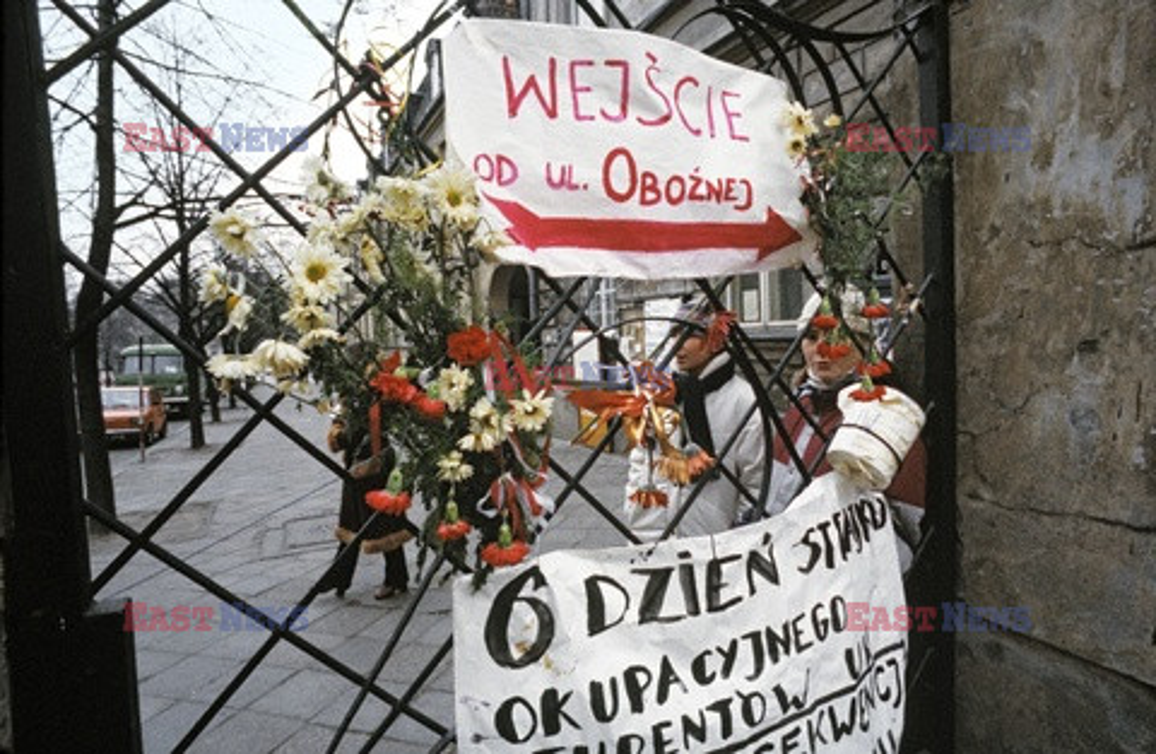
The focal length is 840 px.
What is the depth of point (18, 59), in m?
1.059
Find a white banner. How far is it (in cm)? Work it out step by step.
Pixel: (694, 639)
Edge pixels: (458, 673), (901, 610)
Size in pixels = √((901 − 458)² + (673 − 610)²) = 447 px
Real size ≈ 71.2 cm
Distance from the camera = focal length × real size ÷ size in pixels = 840 × 71.2 ÷ 447 = 133.8 cm
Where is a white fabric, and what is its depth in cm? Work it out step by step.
Pixel: (622, 150)
Edge pixels: (449, 87), (805, 218)
Size in pixels = √((805 − 449)² + (218 − 87)²) = 379 px
Real size ≈ 61.7 cm
Distance from the camera = focal length × real size ÷ size in pixels = 840 × 61.7 ÷ 379 = 136.7 cm
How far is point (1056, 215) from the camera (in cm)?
156.5
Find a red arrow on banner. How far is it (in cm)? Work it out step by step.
Pixel: (644, 232)
Edge pixels: (511, 227), (800, 237)
Size in pixels = √((800 − 511)² + (237 − 227)²) = 289 px
Real size ≈ 47.4 cm
Distance from the camera = focal length × real size ÷ size in pixels = 840 × 47.4 ÷ 289 = 137.8 cm
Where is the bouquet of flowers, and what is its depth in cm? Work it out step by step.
Pixel: (429, 357)
Edge pixels: (309, 169), (531, 540)
Size in pixels = √((531 − 309)² + (540 − 169)²) = 432 px
Real size ≈ 58.0 cm
Distance from the camera = focal length × real size ÷ size in pixels = 840 × 58.0 ÷ 432 = 112.8 cm
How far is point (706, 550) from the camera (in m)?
1.364
